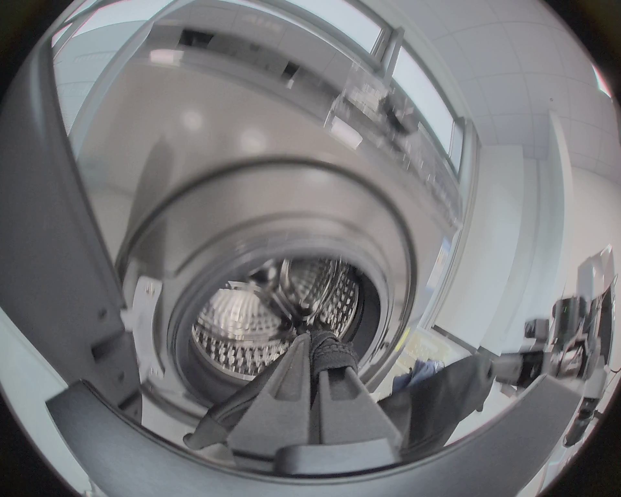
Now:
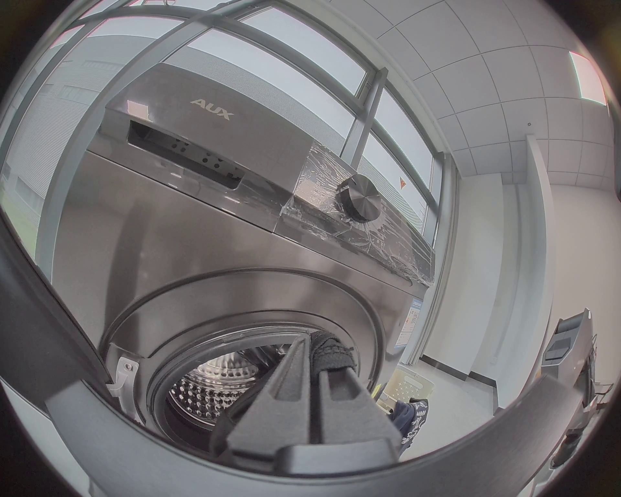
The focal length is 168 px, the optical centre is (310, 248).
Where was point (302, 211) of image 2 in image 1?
[350, 111]
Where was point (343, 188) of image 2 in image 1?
[383, 101]
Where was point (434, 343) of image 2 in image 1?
[446, 312]
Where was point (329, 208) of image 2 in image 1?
[372, 116]
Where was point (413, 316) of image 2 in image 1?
[442, 257]
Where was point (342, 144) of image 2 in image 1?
hidden
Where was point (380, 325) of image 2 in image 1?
[415, 254]
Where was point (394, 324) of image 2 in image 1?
[426, 258]
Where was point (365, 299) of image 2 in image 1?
[404, 221]
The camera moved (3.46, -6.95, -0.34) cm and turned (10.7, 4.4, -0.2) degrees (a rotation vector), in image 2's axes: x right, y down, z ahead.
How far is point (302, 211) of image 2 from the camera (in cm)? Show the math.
Same point in image 1: (350, 111)
Lens distortion: too large to triangulate
Depth by eye: about 16.1 cm
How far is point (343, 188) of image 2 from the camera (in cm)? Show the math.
Same point in image 1: (383, 101)
Lens distortion: too large to triangulate
Depth by eye: about 18.1 cm
